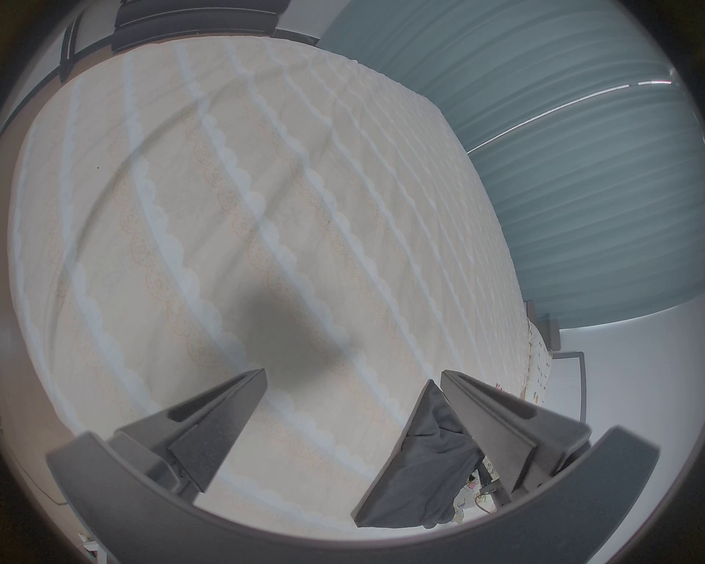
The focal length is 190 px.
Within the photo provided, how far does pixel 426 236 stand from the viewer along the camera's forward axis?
0.302 m

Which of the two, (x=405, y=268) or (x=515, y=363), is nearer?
(x=405, y=268)

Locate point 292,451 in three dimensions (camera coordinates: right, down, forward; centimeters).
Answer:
(-5.0, 14.4, 12.5)

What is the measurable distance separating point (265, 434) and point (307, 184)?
23.2 cm

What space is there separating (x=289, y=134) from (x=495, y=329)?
66.6 cm

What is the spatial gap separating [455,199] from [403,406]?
0.490m

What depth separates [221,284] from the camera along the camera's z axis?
0.405 feet

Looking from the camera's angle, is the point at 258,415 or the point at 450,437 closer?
the point at 258,415

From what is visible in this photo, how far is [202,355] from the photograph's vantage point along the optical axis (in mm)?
106

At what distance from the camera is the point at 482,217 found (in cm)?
61.4

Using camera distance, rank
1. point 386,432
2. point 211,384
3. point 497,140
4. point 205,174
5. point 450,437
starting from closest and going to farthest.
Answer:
point 211,384 < point 205,174 < point 386,432 < point 450,437 < point 497,140

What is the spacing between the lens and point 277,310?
0.146 meters

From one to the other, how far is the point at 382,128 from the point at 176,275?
1.324ft

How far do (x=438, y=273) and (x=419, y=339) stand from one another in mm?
123

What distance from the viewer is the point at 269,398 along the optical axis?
127 mm

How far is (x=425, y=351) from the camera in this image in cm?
25.0

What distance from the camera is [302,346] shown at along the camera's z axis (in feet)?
0.499

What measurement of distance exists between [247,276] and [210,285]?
2.9 centimetres

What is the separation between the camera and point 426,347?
0.253 metres

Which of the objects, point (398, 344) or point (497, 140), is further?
point (497, 140)

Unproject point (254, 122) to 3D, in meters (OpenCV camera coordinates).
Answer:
(-0.105, -0.175, 0.156)

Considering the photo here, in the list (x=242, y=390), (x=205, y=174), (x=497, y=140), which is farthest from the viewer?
(x=497, y=140)

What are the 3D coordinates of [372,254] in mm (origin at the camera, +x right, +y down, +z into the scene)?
(25, -32, 219)
